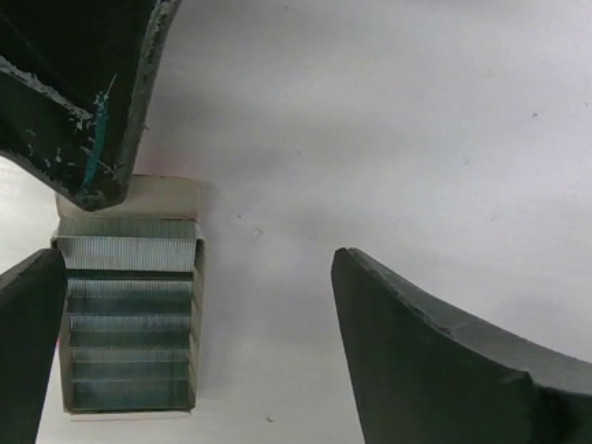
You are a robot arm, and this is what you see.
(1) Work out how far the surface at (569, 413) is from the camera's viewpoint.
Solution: 2.3 in or so.
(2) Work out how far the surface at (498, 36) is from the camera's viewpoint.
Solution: 7.0 in or so.
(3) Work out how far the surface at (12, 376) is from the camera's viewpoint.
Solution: 4.0 in or so.
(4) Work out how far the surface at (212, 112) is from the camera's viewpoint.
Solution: 6.5 in or so.
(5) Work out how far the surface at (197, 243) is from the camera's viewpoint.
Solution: 6.4 in or so.
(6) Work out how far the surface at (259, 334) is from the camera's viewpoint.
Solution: 7.6 in or so.
